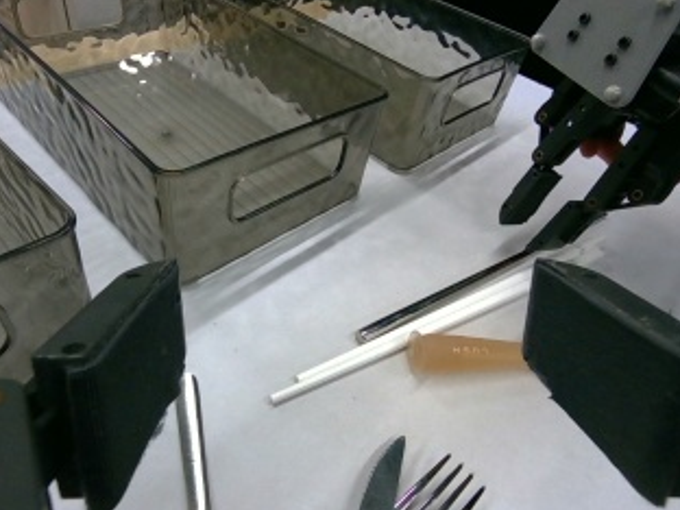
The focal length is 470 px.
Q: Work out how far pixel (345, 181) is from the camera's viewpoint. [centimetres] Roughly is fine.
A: 31 cm or so.
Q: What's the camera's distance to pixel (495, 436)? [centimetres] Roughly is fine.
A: I'd estimate 22 cm.
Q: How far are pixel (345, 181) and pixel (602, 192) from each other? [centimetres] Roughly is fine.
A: It's about 14 cm.
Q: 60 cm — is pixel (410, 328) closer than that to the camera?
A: Yes.
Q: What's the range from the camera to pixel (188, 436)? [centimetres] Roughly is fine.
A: About 19 cm from the camera.
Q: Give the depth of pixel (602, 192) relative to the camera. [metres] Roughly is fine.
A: 0.26 m or so.
